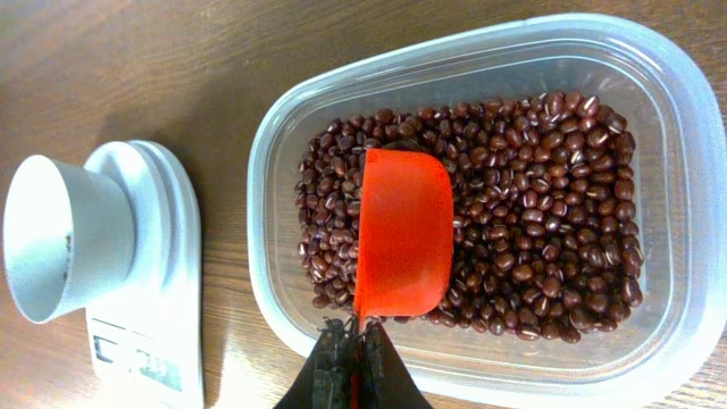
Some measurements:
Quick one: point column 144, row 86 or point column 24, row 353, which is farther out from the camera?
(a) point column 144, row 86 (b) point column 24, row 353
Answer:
b
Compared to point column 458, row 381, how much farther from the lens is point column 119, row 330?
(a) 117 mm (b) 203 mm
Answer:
b
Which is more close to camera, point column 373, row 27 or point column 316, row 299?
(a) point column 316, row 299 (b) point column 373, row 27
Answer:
a
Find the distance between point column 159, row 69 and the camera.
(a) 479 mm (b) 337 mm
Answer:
b
